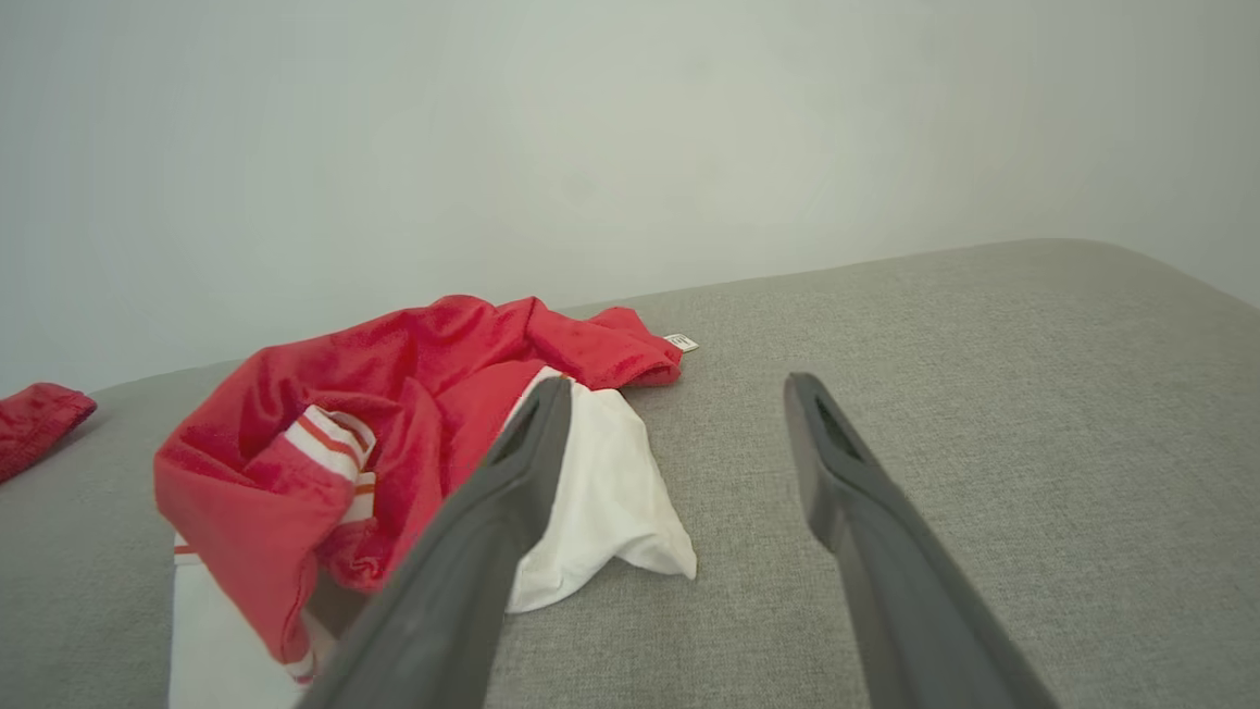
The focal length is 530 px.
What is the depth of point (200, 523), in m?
0.167
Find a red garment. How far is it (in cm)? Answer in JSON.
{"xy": [384, 399], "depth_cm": 25.2}
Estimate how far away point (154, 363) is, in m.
0.694
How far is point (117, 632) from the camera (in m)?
0.227
